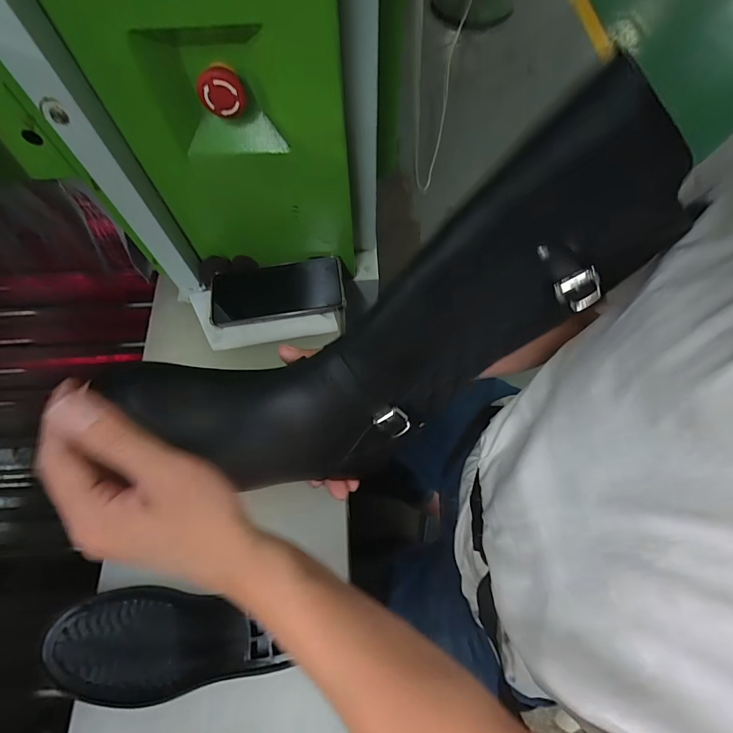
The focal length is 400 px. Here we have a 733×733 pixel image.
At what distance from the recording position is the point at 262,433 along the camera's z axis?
29.7 centimetres

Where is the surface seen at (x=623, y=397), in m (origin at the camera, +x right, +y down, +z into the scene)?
(0.157, 0.019, 0.242)

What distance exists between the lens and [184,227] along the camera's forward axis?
45.0 centimetres

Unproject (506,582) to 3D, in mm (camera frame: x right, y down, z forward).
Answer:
(122, 188, 345)

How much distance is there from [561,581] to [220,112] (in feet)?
1.51

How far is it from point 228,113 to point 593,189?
0.995 feet

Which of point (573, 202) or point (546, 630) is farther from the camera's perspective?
point (546, 630)

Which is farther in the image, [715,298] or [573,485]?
[573,485]

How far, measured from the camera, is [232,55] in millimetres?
324

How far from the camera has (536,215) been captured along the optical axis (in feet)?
0.65

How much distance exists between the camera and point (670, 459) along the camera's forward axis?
0.685ft

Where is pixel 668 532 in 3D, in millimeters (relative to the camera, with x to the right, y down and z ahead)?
(157, 86, 205)

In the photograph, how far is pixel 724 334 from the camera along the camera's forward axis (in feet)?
0.64

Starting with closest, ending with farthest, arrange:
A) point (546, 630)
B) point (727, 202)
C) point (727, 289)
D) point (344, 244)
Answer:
point (727, 289)
point (727, 202)
point (546, 630)
point (344, 244)

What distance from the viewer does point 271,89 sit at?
1.249 ft

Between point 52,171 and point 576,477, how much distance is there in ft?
1.73

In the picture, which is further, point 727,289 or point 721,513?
point 727,289

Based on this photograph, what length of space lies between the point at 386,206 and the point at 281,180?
114.2 centimetres

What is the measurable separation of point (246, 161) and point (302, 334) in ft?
0.62

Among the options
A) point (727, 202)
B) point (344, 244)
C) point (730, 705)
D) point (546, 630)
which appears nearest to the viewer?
point (730, 705)

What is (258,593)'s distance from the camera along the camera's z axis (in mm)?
240

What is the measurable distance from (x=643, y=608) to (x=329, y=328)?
14.85 inches

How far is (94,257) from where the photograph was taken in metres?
0.51
